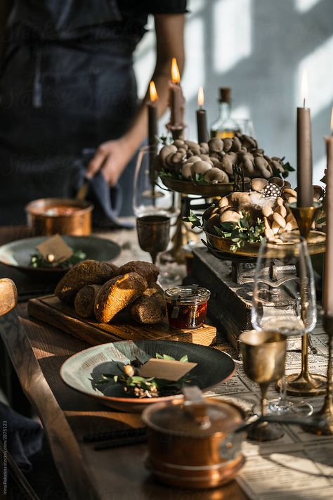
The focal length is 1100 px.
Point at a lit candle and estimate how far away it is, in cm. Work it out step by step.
Location: (304, 150)
Edges: (304, 70), (304, 205)
Span in the image = 205 - 70 = 135 px
Real span ≈ 18.5 cm
Depth = focal length × real span / span in the image = 1100 × 18.5 / 135 = 150.7 cm
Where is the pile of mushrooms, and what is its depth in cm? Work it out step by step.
Location: (218, 159)
Edges: (159, 157), (281, 160)
Span in the image = √((281 - 159)² + (160 - 157)²) = 122 px
Real span ≈ 21.8 cm
Depth = focal length × real span / span in the image = 1100 × 21.8 / 122 = 196.6 cm
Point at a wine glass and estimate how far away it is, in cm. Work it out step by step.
Location: (284, 299)
Edges: (282, 234), (288, 411)
Span in the image = √((288 - 282)² + (411 - 234)²) = 177 px
Real span ≈ 24.4 cm
Depth = focal length × real span / span in the image = 1100 × 24.4 / 177 = 151.6 cm
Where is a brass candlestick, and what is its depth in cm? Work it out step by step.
Location: (305, 377)
Edges: (304, 207), (305, 395)
Span in the image = √((305 - 304)² + (395 - 207)²) = 188 px
Real span ≈ 27.5 cm
Depth = focal length × real span / span in the image = 1100 × 27.5 / 188 = 160.9 cm
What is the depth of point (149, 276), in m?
1.84
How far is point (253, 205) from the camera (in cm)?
171.1
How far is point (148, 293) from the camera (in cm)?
180.7
